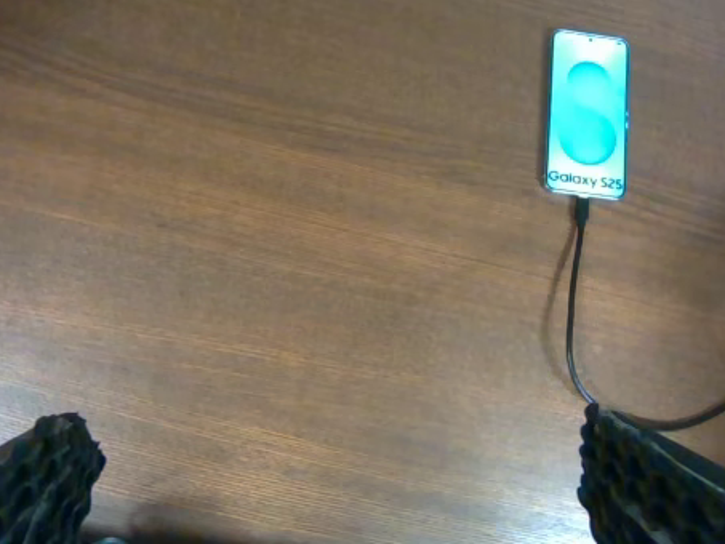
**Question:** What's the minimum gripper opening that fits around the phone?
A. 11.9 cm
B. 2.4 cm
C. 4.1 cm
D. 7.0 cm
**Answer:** D. 7.0 cm

